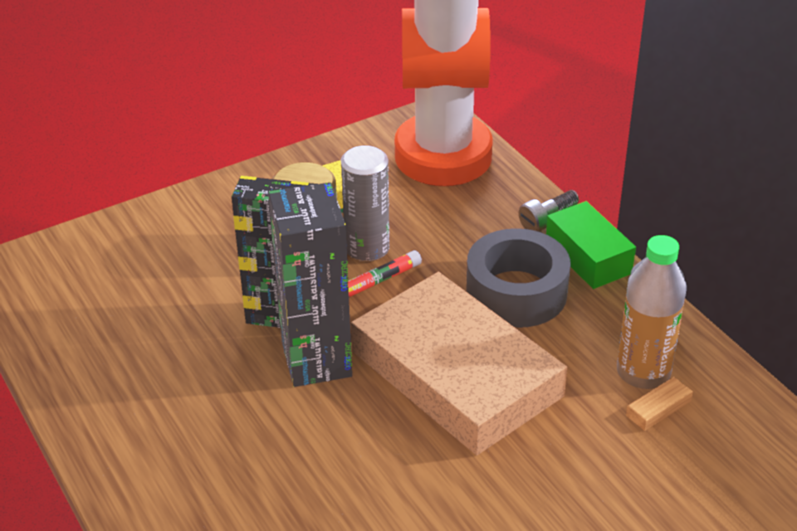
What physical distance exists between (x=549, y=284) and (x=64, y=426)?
53.5 cm

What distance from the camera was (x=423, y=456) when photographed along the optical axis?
1345 millimetres

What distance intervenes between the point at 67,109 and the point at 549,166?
1076mm

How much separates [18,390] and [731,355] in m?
0.762

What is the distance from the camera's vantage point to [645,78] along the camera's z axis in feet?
6.676

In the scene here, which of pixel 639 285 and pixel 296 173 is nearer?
pixel 639 285

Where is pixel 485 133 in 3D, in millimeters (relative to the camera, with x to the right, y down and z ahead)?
(110, -167, 1707)

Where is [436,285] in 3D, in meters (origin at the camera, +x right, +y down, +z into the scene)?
(0.041, 0.022, 1.473)

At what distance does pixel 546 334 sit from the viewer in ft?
4.847

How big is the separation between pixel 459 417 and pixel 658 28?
2.828 ft

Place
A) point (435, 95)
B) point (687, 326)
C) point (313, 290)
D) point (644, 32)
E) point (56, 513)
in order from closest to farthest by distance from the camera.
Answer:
1. point (313, 290)
2. point (687, 326)
3. point (435, 95)
4. point (644, 32)
5. point (56, 513)

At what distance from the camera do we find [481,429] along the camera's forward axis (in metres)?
1.323

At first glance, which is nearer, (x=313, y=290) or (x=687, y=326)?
(x=313, y=290)

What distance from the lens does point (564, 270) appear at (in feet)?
4.872

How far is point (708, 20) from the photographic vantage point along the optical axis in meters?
1.861

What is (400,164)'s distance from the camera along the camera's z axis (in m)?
1.697

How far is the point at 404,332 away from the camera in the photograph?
1.418m
